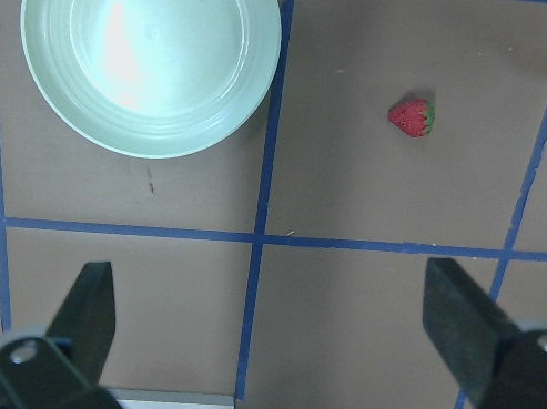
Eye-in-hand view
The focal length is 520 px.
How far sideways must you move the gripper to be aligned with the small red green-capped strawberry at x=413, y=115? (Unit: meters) 0.131 meters right
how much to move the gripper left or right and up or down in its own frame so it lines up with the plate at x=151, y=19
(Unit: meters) 0.081 meters left and 0.084 meters up
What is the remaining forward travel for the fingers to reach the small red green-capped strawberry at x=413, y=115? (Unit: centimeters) 27.4 centimeters
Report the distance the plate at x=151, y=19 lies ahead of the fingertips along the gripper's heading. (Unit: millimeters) 274 millimeters
